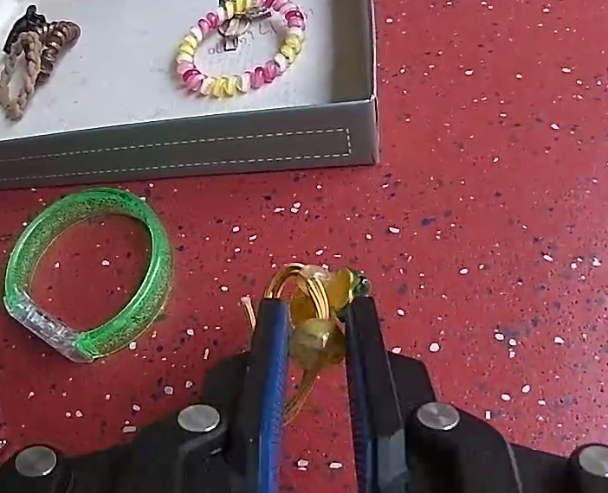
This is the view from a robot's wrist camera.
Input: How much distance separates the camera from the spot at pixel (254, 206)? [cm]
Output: Around 21.8 cm.
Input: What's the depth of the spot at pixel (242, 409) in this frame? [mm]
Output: 81 mm.
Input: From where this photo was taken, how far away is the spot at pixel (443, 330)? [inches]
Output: Roughly 7.0 in from the viewpoint.
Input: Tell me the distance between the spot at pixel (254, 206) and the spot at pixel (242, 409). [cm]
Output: Straight line: 14.4 cm.
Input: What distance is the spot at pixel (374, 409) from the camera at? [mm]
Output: I'd say 80 mm.
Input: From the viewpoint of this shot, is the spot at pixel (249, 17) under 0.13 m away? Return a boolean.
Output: False
